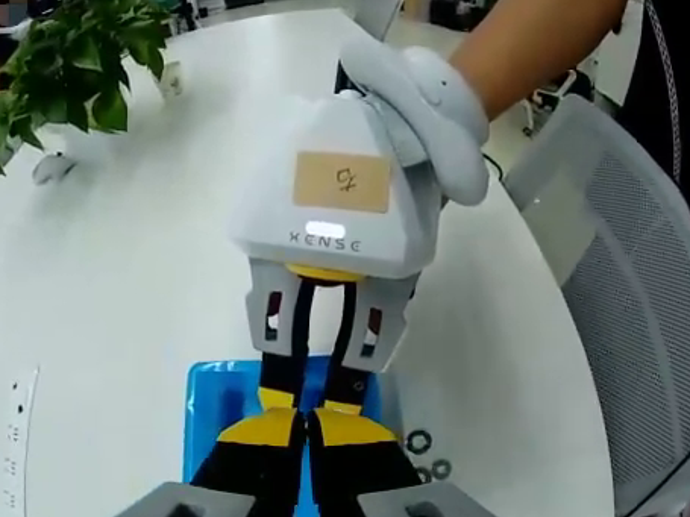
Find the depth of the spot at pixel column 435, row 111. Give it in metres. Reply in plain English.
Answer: The camera is separated from the spot at pixel column 435, row 111 by 0.077 metres.
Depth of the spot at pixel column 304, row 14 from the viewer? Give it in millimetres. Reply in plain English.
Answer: Looking through the camera, the spot at pixel column 304, row 14 is about 1141 millimetres away.
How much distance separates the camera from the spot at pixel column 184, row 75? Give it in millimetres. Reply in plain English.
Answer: The spot at pixel column 184, row 75 has a depth from the camera of 680 millimetres.
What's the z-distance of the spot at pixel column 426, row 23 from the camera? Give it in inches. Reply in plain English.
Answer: The camera is separated from the spot at pixel column 426, row 23 by 153.5 inches.
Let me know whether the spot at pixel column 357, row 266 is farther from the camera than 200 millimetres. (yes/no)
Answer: no
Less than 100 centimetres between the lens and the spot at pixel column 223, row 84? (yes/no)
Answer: yes
